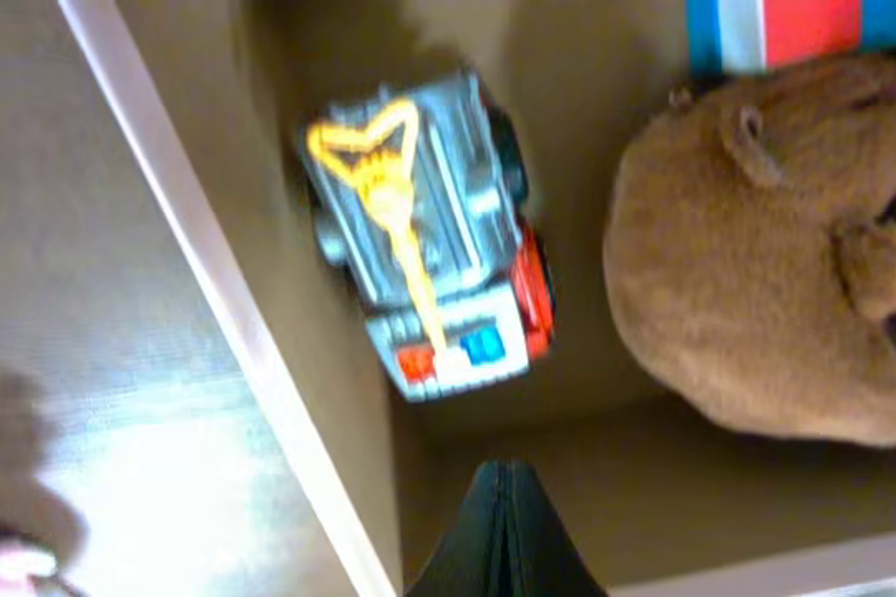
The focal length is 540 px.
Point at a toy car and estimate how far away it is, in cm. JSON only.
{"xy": [412, 155], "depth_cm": 12.4}
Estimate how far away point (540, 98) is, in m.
0.19
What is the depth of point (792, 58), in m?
0.14
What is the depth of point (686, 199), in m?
0.14
